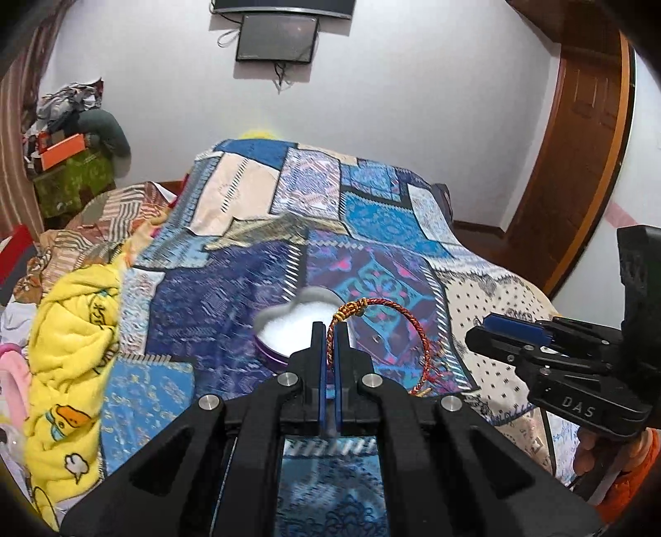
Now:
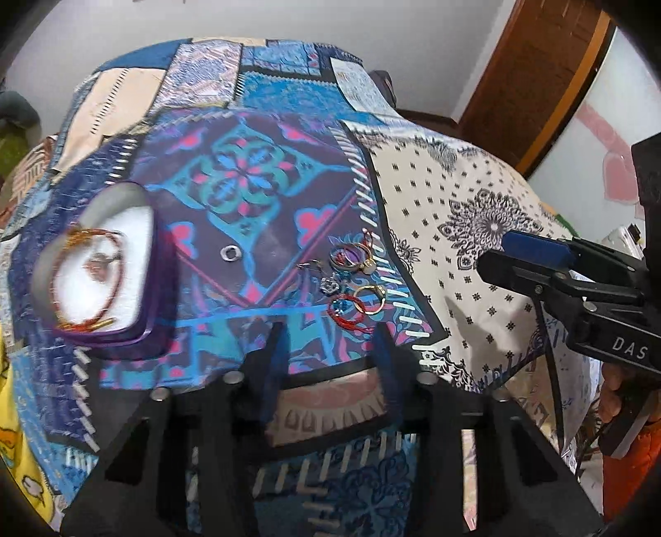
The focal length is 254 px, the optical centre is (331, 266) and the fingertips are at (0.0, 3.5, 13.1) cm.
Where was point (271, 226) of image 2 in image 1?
[396, 328]
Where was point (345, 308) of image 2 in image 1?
[430, 372]
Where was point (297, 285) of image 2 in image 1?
[409, 358]
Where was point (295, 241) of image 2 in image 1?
[408, 337]
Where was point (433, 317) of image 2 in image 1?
[472, 380]
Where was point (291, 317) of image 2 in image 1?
[406, 373]
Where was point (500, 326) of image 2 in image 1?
[510, 389]
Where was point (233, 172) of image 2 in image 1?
[374, 293]
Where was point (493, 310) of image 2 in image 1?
[507, 380]
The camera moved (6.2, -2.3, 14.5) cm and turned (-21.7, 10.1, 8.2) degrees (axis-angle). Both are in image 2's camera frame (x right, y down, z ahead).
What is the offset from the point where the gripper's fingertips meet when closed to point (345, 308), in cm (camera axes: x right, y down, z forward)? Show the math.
In image 1: (430, 372)
Lens distortion: too large to triangulate
Depth by eye ≈ 14.3 cm
Right of the camera = (x − centre x) × depth / focal length = (345 − 331) × 14.3 / 254 = 0.8 cm
Down from the camera = (y − centre y) × depth / focal length = (308 − 266) × 14.3 / 254 = 2.4 cm
Offset = (right, down, depth) − fingertips = (0.8, 2.4, 14.3) − (0.0, 3.5, 13.1) = (0.8, -1.1, 1.2) cm
Between the fingers? maybe
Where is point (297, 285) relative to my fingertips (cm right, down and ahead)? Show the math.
In image 1: (409, 358)
Lens distortion: too large to triangulate
Depth by eye ≈ 14.2 cm
Right of the camera = (x − centre x) × depth / focal length = (297 − 331) × 14.2 / 254 = -1.9 cm
Down from the camera = (y − centre y) × depth / focal length = (285 − 266) × 14.2 / 254 = 1.1 cm
Offset = (right, down, depth) − fingertips = (-1.9, 1.1, 14.2) − (0.0, 3.5, 13.1) = (-1.9, -2.4, 1.1) cm
Between the fingers? no
